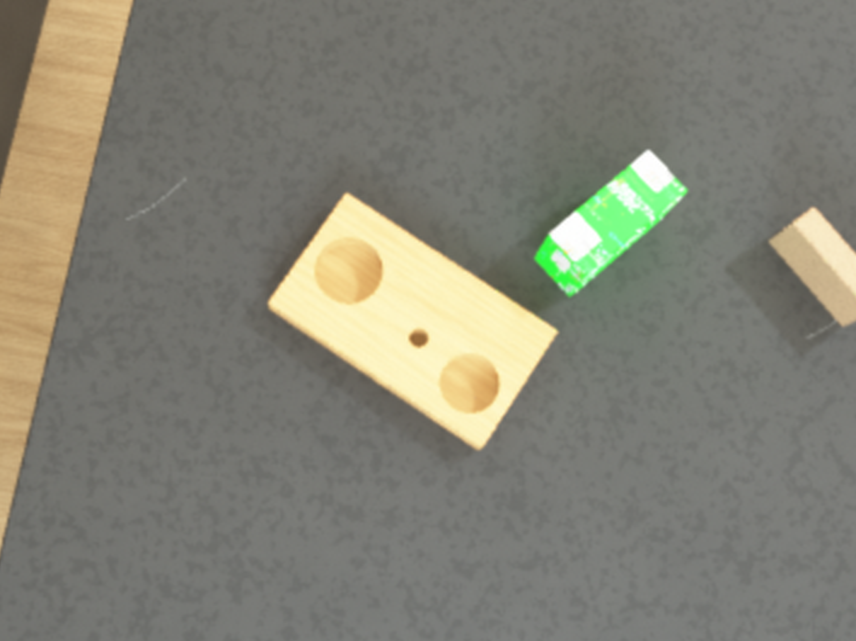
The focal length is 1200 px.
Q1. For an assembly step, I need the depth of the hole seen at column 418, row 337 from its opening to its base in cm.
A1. approximately 1.2 centimetres

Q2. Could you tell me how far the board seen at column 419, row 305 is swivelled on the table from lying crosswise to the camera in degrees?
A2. approximately 34°

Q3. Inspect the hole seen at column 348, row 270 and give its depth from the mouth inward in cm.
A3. approximately 1.5 centimetres

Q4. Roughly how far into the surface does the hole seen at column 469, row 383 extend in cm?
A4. approximately 1.4 centimetres

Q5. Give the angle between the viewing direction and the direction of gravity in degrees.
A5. approximately 11°

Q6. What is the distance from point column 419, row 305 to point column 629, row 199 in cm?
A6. approximately 11.8 centimetres

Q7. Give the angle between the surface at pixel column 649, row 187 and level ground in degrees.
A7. approximately 0°

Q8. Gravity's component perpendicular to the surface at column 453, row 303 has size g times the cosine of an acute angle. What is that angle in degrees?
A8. approximately 0°

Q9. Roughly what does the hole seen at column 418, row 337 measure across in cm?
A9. approximately 1.0 centimetres

